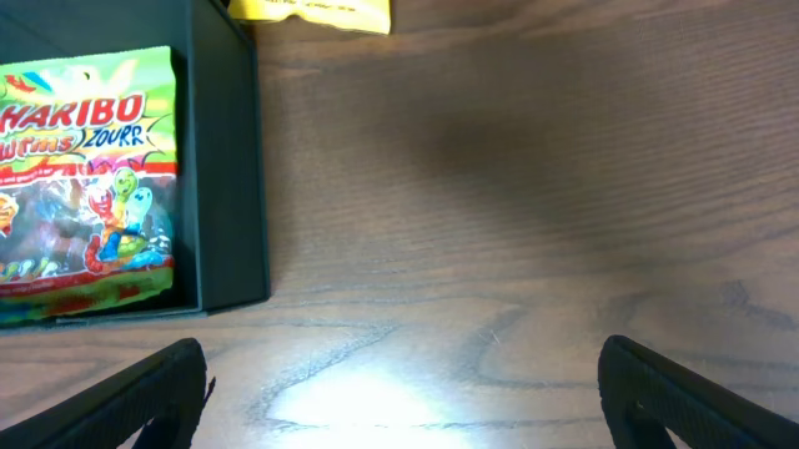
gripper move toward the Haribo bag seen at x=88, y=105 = left 8.4 in; up 1.2 in; forward 8.3 in
